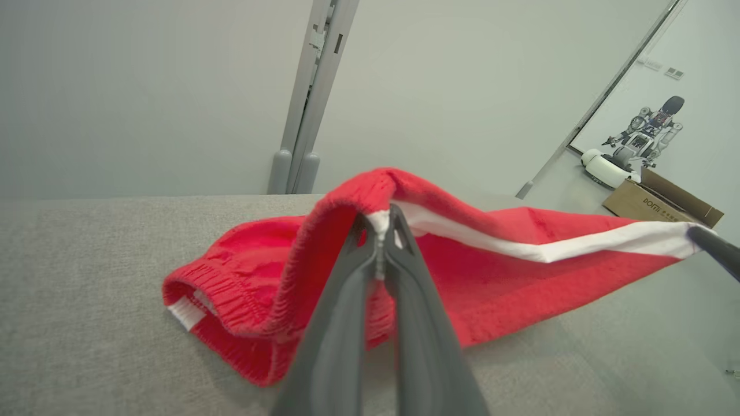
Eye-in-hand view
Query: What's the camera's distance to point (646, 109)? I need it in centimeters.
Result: The depth is 324.0 cm.
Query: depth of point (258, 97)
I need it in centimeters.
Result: About 53.5 cm.
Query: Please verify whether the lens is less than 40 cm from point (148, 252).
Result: Yes.
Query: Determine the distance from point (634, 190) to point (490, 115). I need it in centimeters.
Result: The distance is about 199.8 cm.
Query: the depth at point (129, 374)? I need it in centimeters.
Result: Point (129, 374) sits about 14.0 cm away.
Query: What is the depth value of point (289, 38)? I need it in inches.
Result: 19.4 in.
